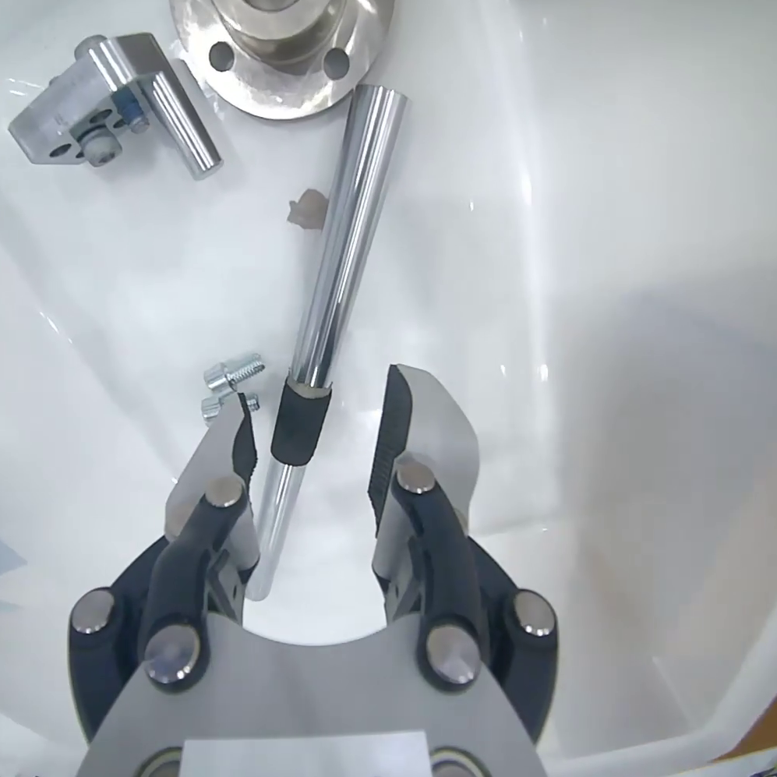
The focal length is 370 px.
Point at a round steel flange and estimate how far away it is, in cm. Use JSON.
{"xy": [285, 32], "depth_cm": 8.9}
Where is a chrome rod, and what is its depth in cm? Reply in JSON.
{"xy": [347, 227], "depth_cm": 11.4}
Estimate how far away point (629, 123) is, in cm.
10.5
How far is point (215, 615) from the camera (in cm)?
6.4
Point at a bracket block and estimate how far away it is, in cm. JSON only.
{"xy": [109, 116], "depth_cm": 9.3}
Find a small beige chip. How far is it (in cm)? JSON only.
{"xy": [307, 205], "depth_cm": 12.1}
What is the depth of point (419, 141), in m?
0.11
